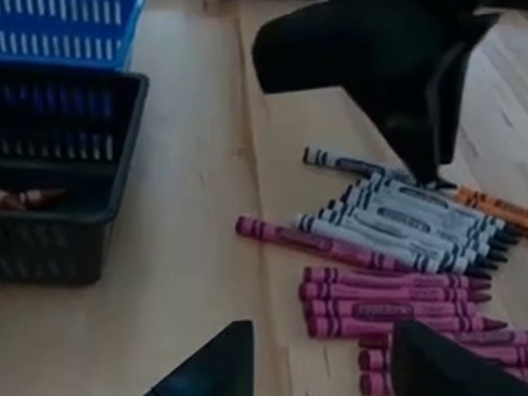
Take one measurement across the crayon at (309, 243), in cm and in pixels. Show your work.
Actual size ≈ 8.7 cm
Opposite edges: (236, 223), (407, 270)
Apparent size = √((407 - 236)² + (270 - 223)²) = 177 px
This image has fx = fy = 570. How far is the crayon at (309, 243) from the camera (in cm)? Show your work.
Distance = focal length × actual size / apparent size = 570 × 8.7 / 177 = 28.0 cm
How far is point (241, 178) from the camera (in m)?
0.319
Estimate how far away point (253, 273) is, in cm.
26.9
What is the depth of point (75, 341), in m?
0.232
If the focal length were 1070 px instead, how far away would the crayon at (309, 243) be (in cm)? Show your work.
Distance = focal length × actual size / apparent size = 1070 × 8.7 / 177 = 52.6 cm
